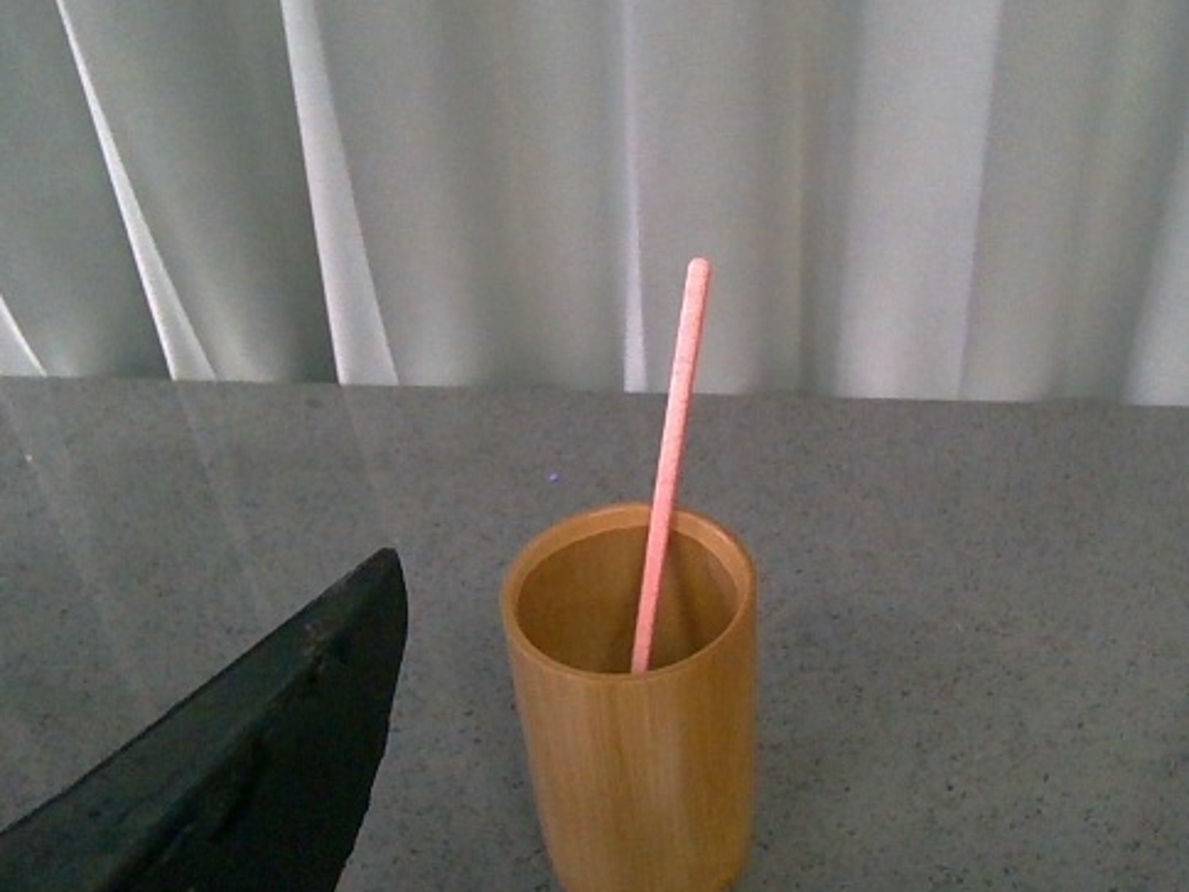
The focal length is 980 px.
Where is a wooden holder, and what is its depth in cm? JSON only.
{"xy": [639, 758], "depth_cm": 29.8}
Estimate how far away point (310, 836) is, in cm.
8.0
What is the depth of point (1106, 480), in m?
0.58
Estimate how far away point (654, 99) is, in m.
0.56
